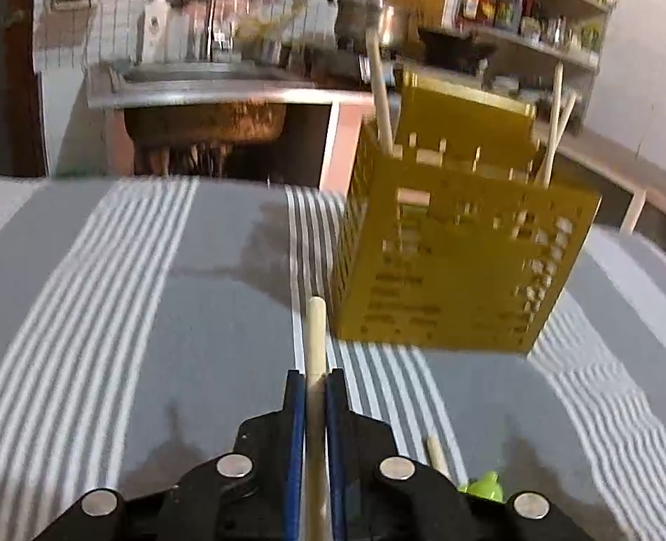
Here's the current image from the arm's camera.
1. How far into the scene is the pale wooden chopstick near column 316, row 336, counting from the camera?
13.2 cm
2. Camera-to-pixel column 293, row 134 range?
124.0 cm
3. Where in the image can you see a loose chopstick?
column 438, row 455
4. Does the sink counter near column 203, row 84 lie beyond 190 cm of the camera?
no
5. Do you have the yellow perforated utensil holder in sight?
yes
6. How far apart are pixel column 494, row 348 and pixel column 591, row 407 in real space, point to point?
8.7 cm
